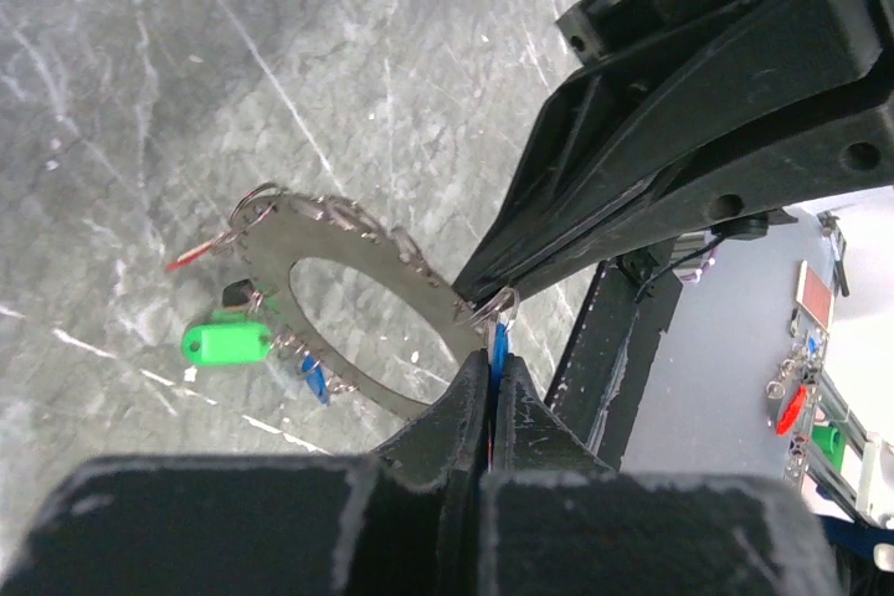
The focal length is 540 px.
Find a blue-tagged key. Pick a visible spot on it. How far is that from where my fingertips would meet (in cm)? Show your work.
Where the fingertips would meet: at (500, 364), depth ≈ 14.9 cm
Blue-tagged key: at (309, 366), depth ≈ 33.9 cm
Ahead = object depth - fingertip depth = 33.9 - 14.9 = 19.0 cm
Right of the fingertips ≈ -12.9 cm
Down from the fingertips ≈ 2.4 cm
Total distance = √(ahead² + right² + down²) = √(19.0² + (-12.9)² + 2.4²) = 23.1 cm
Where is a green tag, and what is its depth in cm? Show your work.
Position in the image: (222, 344)
Opposite edges: (227, 318), (227, 364)
Span in pixels = 364 - 318 = 46 px
Physical span ≈ 2.5 cm
Depth = focal length × physical span / span in pixels = 540 × 2.5 / 46 = 29.3 cm
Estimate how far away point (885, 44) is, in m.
0.111
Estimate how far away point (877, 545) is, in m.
0.913
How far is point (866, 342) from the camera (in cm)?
113.2
